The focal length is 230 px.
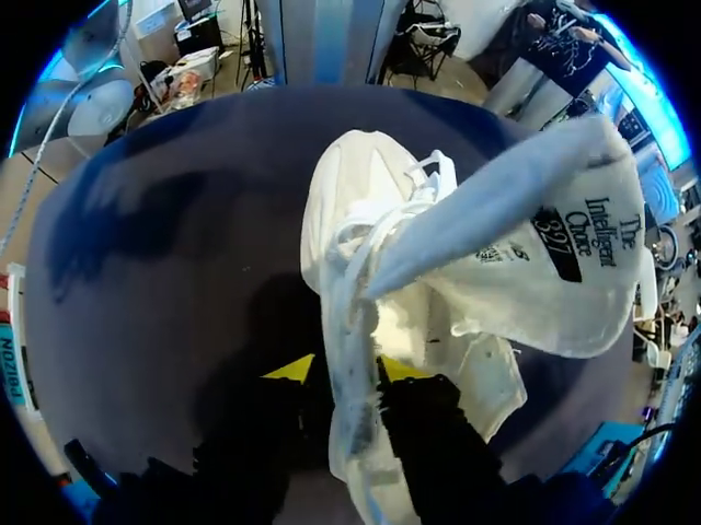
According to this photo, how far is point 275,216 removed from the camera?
0.184 metres

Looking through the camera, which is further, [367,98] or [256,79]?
[256,79]

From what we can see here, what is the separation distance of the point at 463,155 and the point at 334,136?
150mm

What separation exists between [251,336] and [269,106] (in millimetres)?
249

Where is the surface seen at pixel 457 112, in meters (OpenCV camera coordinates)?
(0.153, -0.220, 0.246)

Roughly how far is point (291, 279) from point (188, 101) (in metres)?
1.973

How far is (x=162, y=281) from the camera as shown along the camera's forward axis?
161 mm

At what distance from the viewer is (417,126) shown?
0.743 feet

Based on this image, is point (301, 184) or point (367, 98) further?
point (367, 98)

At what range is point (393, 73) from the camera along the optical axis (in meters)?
1.350

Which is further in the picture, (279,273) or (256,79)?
(256,79)

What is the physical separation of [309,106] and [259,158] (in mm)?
92

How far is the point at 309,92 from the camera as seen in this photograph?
0.735 feet

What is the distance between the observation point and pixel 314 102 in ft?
0.721

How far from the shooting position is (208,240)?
174mm

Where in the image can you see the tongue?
[482,197]

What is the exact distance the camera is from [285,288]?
17.3 cm

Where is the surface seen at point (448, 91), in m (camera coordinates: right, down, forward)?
(0.842, -1.490, 1.392)
